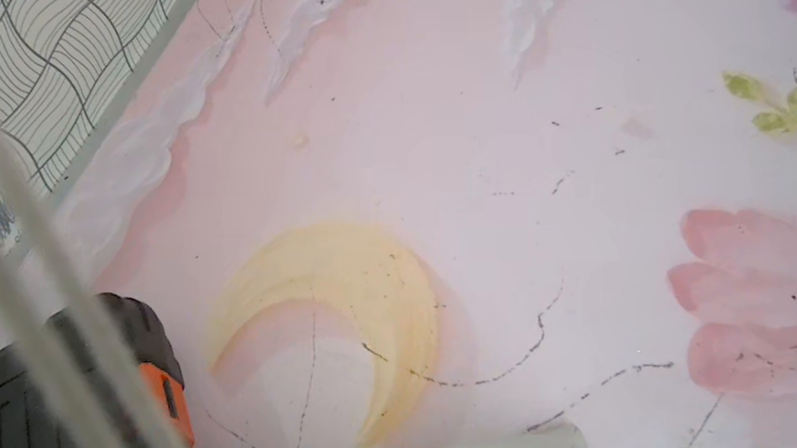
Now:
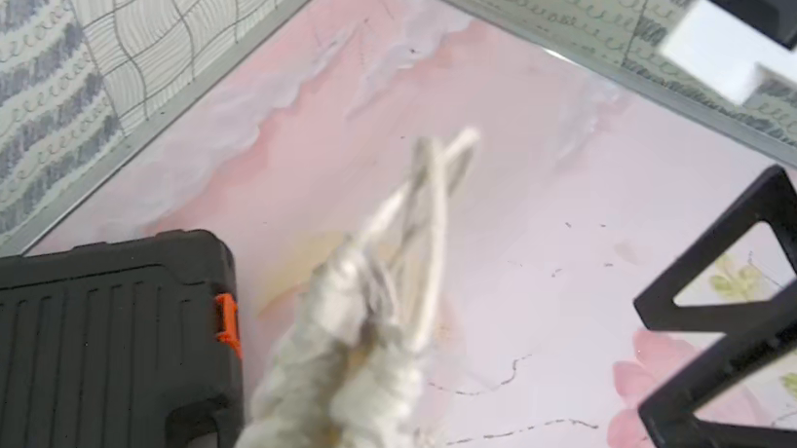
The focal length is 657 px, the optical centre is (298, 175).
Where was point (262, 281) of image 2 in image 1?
[204, 330]
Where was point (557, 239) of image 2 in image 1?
[547, 145]
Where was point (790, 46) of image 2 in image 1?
moved
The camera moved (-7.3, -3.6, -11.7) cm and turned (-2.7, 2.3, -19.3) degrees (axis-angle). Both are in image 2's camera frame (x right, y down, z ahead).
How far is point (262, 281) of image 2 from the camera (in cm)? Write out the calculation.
In image 1: (204, 330)
Lens distortion: small, but non-square pixels can throw off triangulation
Estimated depth ≈ 56.0 cm
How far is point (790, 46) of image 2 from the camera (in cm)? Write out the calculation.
In image 1: it moved, so can't triangulate
Estimated depth ≈ 20.1 cm
